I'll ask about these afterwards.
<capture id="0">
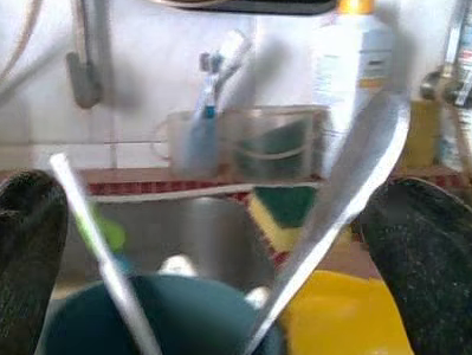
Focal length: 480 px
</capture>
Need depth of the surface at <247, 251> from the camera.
51.0 cm
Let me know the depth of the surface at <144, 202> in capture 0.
56.2 cm
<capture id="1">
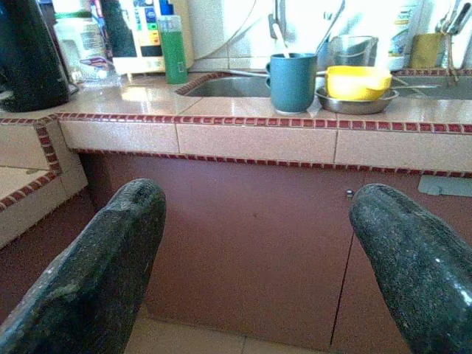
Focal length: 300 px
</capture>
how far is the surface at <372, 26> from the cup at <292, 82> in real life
56.2 cm
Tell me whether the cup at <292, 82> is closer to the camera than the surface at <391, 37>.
yes
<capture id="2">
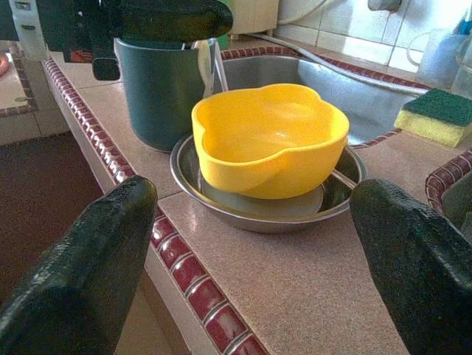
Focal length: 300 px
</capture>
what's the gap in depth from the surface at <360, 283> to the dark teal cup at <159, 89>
6.7 cm
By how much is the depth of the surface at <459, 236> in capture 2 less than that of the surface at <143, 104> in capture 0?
55.7 cm
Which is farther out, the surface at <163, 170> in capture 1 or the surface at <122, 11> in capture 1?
the surface at <122, 11> in capture 1
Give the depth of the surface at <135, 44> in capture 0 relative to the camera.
59.5 cm
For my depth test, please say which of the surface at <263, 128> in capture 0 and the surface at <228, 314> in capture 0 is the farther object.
the surface at <263, 128> in capture 0
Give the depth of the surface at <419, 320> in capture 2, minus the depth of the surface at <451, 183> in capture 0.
-57.4 cm
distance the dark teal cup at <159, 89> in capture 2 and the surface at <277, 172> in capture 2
13.1 cm
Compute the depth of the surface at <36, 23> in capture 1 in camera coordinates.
60.9 cm
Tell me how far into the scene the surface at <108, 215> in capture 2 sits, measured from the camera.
6.8 cm
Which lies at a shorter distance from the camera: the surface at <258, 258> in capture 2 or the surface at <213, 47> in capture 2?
the surface at <258, 258> in capture 2
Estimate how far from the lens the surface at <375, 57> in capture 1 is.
83.1 cm
